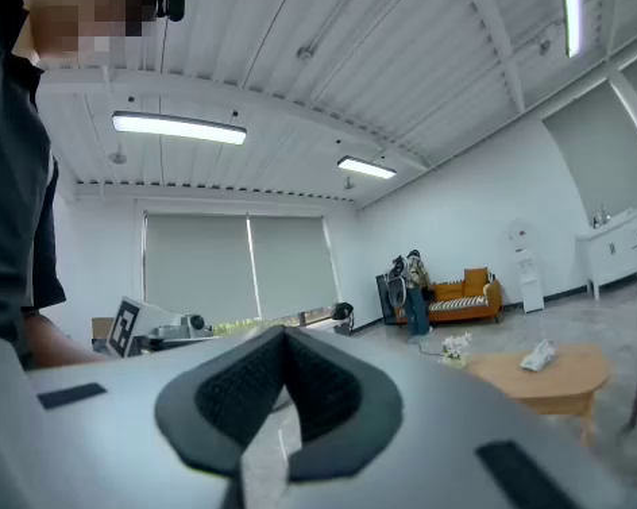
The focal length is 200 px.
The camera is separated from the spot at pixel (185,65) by 0.99 metres.
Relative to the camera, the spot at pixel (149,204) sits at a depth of 2.48 metres.
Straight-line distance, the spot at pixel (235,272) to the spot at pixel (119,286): 1.81 metres.
